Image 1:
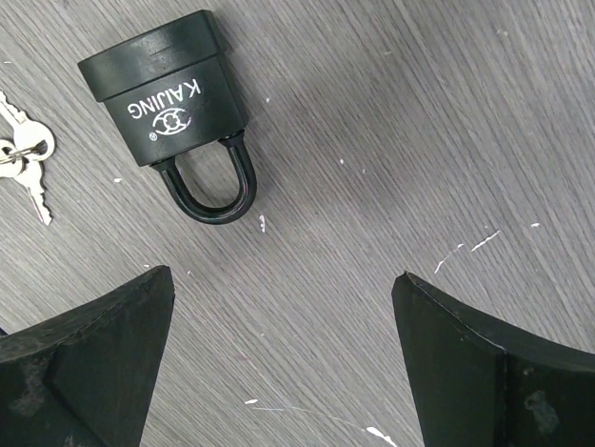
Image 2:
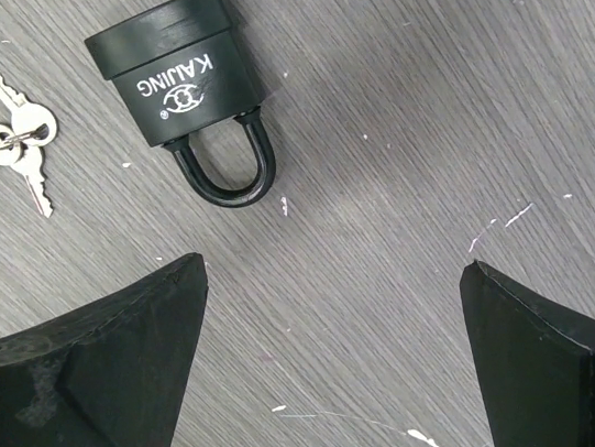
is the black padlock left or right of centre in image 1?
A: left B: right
A: left
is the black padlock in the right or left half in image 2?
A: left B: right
A: left
